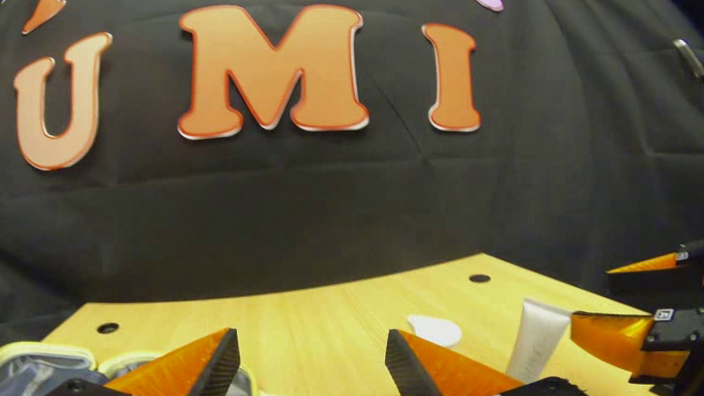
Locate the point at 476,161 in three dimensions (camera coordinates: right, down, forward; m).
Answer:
(0.323, -0.107, 0.718)

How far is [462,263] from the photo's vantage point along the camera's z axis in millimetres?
752

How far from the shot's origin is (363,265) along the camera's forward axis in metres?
0.69

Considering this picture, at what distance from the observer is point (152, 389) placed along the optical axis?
6.5cm

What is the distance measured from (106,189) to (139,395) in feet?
1.97

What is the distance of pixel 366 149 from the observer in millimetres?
621

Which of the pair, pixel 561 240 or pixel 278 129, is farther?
pixel 561 240

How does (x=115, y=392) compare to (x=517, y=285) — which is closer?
(x=115, y=392)

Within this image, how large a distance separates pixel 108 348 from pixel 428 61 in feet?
3.20

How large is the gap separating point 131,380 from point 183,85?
0.57 m

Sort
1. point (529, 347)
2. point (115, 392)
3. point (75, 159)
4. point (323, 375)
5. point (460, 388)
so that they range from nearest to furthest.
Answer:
point (115, 392)
point (460, 388)
point (529, 347)
point (323, 375)
point (75, 159)

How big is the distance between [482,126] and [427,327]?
558 mm

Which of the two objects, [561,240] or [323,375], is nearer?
[323,375]

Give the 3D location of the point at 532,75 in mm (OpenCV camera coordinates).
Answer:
(572, -427, 727)

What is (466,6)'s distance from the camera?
2.024 feet

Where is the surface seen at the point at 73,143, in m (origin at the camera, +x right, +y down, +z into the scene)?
(-0.568, -0.144, 0.407)

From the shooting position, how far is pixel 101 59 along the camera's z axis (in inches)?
15.38

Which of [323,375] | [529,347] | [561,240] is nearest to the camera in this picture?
[529,347]

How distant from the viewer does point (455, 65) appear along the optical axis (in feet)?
2.09

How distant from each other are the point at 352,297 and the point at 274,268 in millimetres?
186

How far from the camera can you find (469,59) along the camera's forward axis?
2.117 ft

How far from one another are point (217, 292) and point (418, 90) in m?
0.69

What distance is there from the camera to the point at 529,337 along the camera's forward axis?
22.9cm
